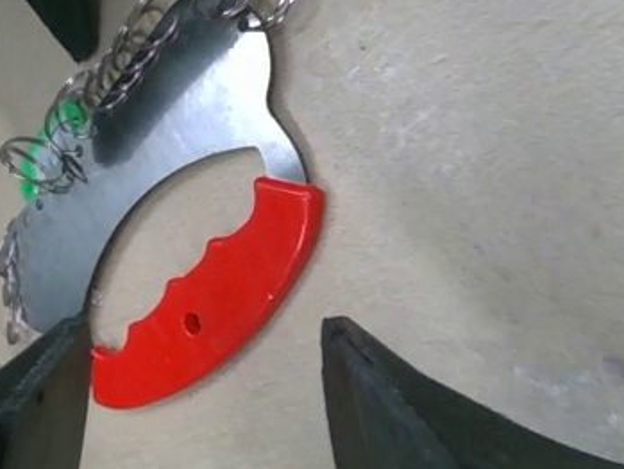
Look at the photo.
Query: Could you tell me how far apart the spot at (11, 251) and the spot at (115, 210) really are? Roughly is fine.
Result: 68 millimetres.
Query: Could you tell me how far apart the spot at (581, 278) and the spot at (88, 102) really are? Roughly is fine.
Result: 166 millimetres.
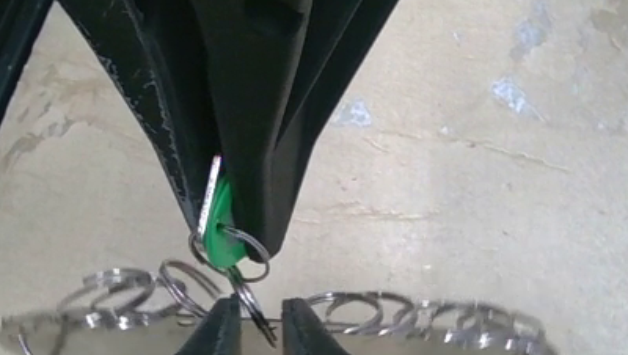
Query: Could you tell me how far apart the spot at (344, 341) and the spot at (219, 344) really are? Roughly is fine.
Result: 158 millimetres.
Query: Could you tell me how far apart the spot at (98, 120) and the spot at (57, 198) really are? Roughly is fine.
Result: 46 millimetres.
